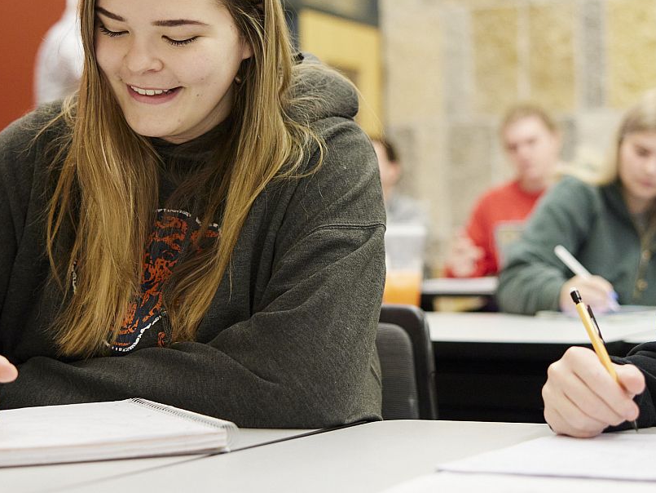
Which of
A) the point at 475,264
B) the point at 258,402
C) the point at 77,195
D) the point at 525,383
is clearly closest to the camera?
the point at 258,402

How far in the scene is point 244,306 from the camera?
1.53 meters

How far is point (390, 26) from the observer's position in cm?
661

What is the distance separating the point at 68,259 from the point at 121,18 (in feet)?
0.98

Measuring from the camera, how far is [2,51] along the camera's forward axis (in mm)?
4231

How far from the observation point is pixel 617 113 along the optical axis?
6052 millimetres

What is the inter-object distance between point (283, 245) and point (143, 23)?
309 mm

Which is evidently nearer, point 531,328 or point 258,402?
point 258,402

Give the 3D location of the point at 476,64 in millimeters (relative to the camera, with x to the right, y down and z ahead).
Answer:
(746, -920, 6399)

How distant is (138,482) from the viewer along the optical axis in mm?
1055

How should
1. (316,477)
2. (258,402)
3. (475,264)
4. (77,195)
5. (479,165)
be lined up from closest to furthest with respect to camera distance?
(316,477), (258,402), (77,195), (475,264), (479,165)

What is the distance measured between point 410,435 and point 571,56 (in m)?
5.12

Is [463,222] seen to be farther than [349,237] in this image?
Yes

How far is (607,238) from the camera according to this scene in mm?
3478

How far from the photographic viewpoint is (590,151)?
19.8ft

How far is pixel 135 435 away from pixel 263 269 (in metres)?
0.39

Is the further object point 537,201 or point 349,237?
point 537,201

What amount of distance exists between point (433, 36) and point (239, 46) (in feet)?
16.4

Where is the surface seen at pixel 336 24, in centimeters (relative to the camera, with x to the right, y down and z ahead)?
(4, -108, 624)

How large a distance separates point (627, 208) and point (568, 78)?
2.83 metres

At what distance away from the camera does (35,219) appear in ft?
5.27

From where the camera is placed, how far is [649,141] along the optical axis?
3323mm

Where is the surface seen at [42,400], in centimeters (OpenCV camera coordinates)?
(-32, 17, 150)
